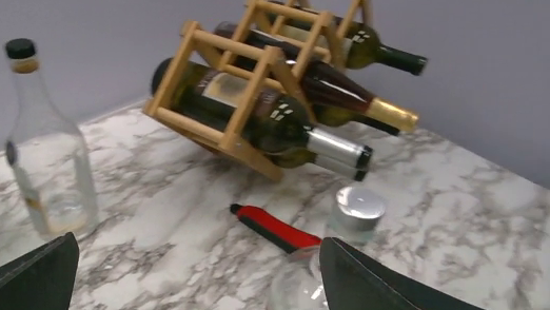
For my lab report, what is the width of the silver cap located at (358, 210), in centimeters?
3.2 centimeters

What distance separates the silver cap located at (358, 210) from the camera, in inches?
10.7 inches

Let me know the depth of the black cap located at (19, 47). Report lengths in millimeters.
396 millimeters

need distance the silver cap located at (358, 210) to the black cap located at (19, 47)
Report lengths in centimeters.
34.5 centimeters

